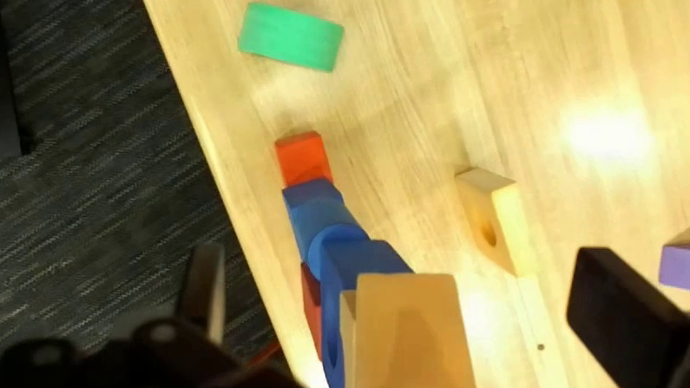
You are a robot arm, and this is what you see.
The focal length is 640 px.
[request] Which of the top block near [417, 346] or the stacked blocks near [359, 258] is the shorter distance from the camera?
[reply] The top block
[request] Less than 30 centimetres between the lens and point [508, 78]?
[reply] No
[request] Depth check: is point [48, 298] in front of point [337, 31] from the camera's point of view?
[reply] No
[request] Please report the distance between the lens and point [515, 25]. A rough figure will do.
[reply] About 55 centimetres
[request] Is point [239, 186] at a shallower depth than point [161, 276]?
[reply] Yes
